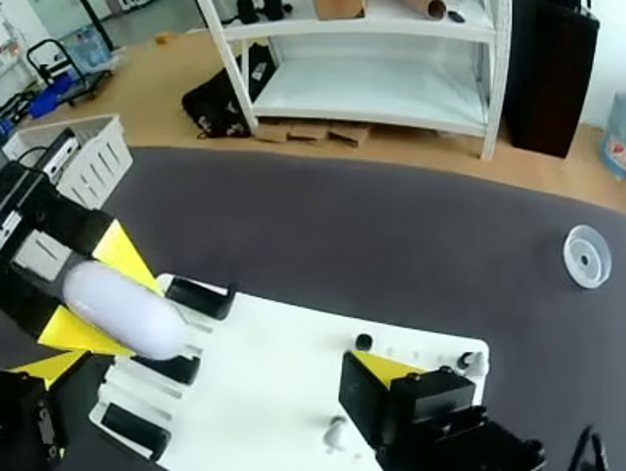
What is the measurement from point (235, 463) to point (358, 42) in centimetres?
186.4

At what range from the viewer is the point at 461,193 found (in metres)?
0.321

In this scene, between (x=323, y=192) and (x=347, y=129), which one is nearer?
(x=323, y=192)

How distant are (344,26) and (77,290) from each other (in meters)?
1.235

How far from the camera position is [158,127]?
73.61 inches

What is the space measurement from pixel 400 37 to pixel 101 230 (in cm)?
180.7

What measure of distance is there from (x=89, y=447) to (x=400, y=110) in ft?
4.850

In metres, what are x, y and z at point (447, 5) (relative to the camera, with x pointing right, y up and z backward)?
(0.583, 0.860, -1.024)

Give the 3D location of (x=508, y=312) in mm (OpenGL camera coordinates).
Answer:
(166, -61, -245)

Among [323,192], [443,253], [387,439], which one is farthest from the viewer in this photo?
[323,192]

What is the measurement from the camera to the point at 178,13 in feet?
9.389

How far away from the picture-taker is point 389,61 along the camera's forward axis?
1.611 m

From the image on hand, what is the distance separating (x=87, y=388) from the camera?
8.0cm

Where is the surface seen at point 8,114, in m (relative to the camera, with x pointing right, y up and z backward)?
(-3.368, 1.456, -2.536)

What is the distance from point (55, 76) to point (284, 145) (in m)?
2.738

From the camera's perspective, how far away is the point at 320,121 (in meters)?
1.577

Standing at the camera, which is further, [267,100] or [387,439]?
[267,100]

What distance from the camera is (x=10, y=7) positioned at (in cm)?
214.5

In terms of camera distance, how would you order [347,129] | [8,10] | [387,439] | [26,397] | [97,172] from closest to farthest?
1. [26,397]
2. [387,439]
3. [97,172]
4. [347,129]
5. [8,10]

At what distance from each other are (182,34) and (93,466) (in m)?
3.821

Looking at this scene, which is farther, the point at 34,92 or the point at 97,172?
the point at 34,92

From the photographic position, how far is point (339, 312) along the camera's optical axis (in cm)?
26.6

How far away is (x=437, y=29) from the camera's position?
3.155 ft
